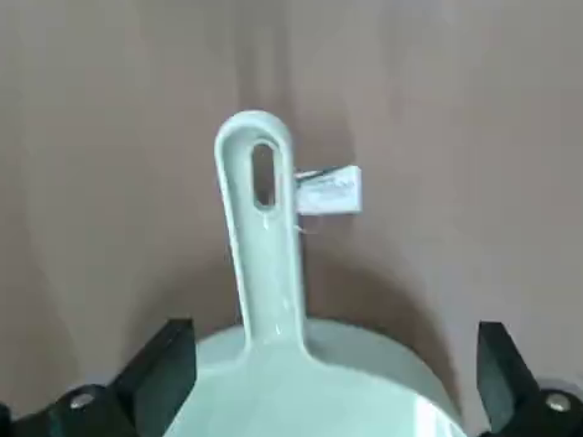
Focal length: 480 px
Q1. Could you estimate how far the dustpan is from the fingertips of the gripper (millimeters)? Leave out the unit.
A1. 162

